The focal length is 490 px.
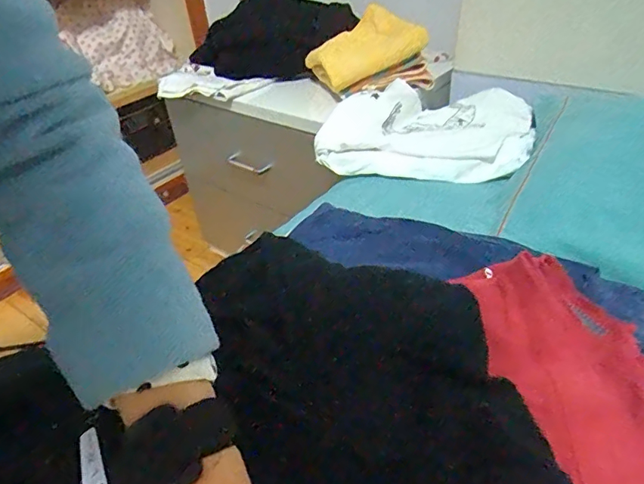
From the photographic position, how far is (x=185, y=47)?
1563mm

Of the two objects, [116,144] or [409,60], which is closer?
[116,144]

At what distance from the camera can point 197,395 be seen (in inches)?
8.95

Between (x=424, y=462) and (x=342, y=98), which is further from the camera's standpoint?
(x=342, y=98)

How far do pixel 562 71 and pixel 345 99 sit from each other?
354 mm

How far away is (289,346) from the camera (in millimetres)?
336

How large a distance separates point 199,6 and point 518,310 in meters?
1.45

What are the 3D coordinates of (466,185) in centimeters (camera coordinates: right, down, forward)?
(19.7, -7.6, 66.3)

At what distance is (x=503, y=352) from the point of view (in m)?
0.34

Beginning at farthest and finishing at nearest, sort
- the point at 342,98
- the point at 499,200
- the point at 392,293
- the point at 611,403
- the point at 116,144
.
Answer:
the point at 342,98
the point at 499,200
the point at 392,293
the point at 611,403
the point at 116,144

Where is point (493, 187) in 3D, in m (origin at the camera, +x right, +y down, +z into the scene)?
(0.225, -0.072, 0.639)

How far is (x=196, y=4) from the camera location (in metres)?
1.48

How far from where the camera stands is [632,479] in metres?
0.26

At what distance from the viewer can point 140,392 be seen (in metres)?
0.22

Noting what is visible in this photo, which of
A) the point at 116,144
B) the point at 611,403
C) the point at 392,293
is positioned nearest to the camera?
the point at 116,144

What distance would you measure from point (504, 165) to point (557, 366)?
1.373 feet

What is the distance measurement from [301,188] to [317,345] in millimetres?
698

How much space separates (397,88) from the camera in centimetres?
85.2

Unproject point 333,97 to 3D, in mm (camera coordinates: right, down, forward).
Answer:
(22, -263, 893)

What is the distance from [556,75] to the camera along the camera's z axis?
0.79 metres

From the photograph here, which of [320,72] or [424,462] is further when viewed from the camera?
[320,72]

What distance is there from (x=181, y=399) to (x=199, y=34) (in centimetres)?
149.6

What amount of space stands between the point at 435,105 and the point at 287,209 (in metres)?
0.38
